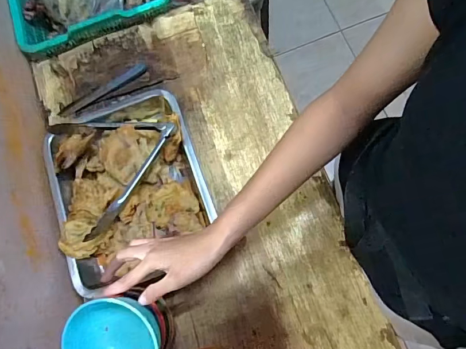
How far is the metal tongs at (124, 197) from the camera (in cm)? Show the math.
Opposite edges: (47, 128), (175, 128)
Physical size ≈ 20.5 cm
Apparent size = 175 − 47 = 128 px
Focal length ≈ 380 px
Depth = focal length × physical size / apparent size = 380 × 20.5 / 128 = 60.9 cm
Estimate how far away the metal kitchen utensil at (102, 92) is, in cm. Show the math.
Opposite edges: (61, 115), (146, 65)
Physical size ≈ 18.4 cm
Apparent size = √((146 − 61)² + (115 − 65)²) = 99 px
Depth = focal length × physical size / apparent size = 380 × 18.4 / 99 = 70.6 cm
